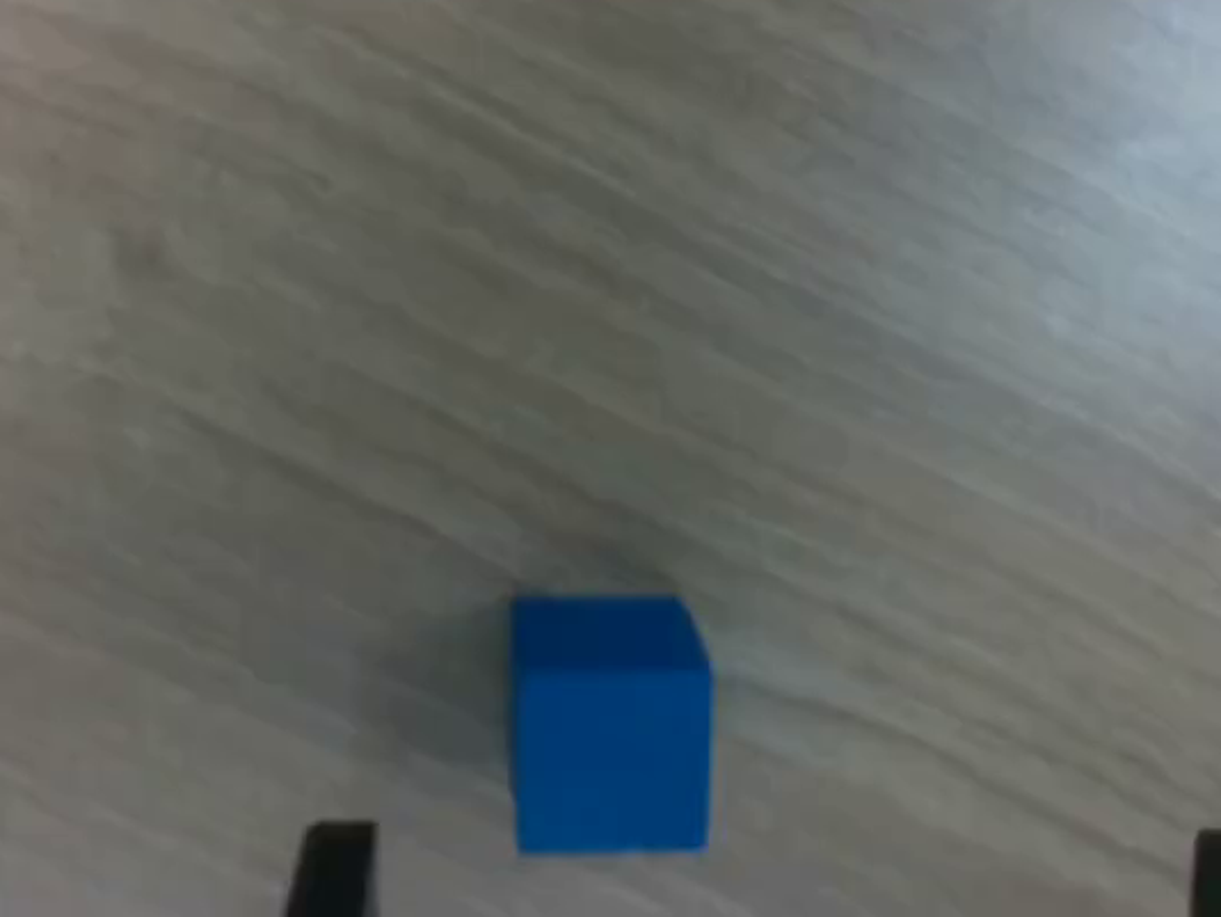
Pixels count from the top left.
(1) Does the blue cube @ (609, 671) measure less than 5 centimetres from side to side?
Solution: Yep.
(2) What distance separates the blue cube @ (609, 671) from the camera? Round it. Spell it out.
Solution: Eighteen centimetres.
